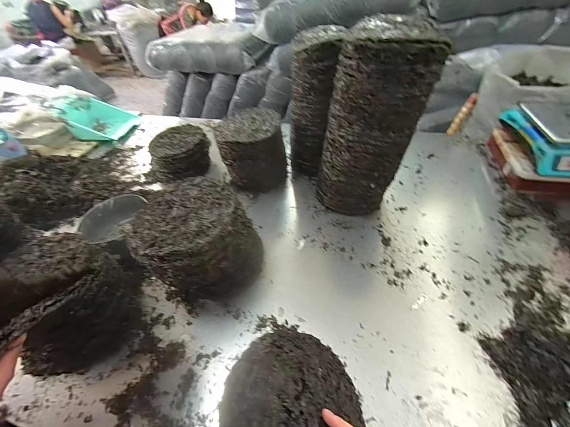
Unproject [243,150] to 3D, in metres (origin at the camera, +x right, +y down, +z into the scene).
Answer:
(-0.118, -0.177, 0.713)

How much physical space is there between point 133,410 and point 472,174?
3.540 ft

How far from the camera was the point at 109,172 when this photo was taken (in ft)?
3.29

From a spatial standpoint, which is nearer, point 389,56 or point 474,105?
point 389,56

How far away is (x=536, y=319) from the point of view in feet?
1.63

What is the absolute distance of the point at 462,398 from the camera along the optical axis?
421 millimetres

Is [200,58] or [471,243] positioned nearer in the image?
[471,243]

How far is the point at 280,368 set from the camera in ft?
1.03

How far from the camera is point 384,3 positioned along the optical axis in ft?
4.23

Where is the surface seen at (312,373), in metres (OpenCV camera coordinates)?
(0.038, 0.221, 0.349)

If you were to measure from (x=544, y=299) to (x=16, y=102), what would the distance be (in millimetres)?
2306

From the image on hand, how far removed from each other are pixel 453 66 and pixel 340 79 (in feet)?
3.75

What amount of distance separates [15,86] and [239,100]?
1.22m

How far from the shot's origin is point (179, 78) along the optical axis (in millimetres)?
1951

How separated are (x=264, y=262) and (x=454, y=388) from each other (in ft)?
1.43

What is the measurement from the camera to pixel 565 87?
860 millimetres

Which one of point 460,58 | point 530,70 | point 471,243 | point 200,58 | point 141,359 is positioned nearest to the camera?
point 141,359

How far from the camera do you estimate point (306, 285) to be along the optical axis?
59.7 centimetres

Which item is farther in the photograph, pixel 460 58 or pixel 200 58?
pixel 200 58

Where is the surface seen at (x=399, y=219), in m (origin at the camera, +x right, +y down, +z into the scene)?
(0.321, 0.016, 0.713)

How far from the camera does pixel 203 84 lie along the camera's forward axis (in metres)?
1.90

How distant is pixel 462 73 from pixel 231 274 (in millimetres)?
1434

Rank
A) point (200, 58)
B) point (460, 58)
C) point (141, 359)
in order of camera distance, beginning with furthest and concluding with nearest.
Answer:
point (200, 58), point (460, 58), point (141, 359)
